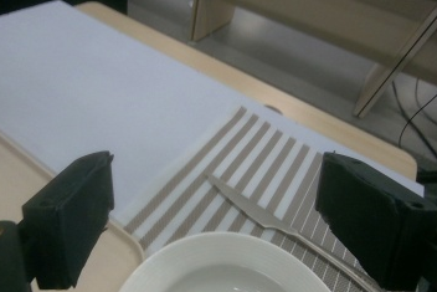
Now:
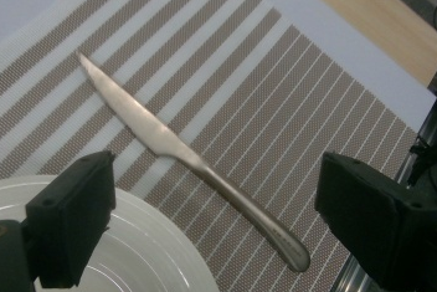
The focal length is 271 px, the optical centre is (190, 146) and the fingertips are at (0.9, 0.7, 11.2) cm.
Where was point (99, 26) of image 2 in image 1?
[214, 158]
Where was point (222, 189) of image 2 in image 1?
[309, 247]
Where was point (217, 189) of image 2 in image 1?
[307, 248]
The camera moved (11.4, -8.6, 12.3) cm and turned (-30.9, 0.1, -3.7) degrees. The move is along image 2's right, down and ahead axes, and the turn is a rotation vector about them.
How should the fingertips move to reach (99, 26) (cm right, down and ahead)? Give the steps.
In image 1: (214, 158)
Lens distortion: small
Corrected for the turn = (214, 158) rotated by (30.9, -0.1, 3.7) degrees = (221, 2)
Shift in x = 221 − 99 = 122 px
Pixels from centre = 221 − 190 = 31 px
Depth = (focal length × move right − pixels from centre × move ahead) ÷ shift = (271 × 11.4 − 31 × 12.3) ÷ 122 = (3089.4 − 381.3) ÷ 122 = 2708.1 ÷ 122 = 22.2 cm
Right of the camera = (x − centre x) × depth ÷ focal length = (99 − 190) × 22.2 ÷ 271 = -7.5 cm
Down from the camera = (y − centre y) × depth ÷ focal length = (26 − 146) × 22.2 ÷ 271 = -9.8 cm
Offset = (right, down, depth) − fingertips = (-7.5, -9.8, 22.2) − (0.9, 0.7, 11.2) = (-8.4, -10.5, 11.0) cm
If I closed now, would that point be between the fingertips? no
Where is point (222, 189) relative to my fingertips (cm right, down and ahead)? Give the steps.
In image 1: (309, 247)
Lens distortion: small
Corrected for the turn = (309, 247) rotated by (30.9, -0.1, 3.7) degrees = (300, 103)
Shift in y = 103 − 189 = -86 px
Pixels from centre = 103 − 146 = -43 px
Depth = (focal length × move down − pixels from centre × move ahead) ÷ shift = (271 × (-8.6) − (-43) × 12.3) ÷ (-86) = (-2330.6 − (-528.9)) ÷ (-86) = -1801.7 ÷ (-86) = 20.9 cm
Right of the camera = (x − centre x) × depth ÷ focal length = (222 − 190) × 20.9 ÷ 271 = 2.5 cm
Down from the camera = (y − centre y) × depth ÷ focal length = (189 − 146) × 20.9 ÷ 271 = 3.3 cm
Offset = (right, down, depth) − fingertips = (2.5, 3.3, 20.9) − (0.9, 0.7, 11.2) = (1.6, 2.6, 9.7) cm
If I closed now, would that point be between the fingertips? no
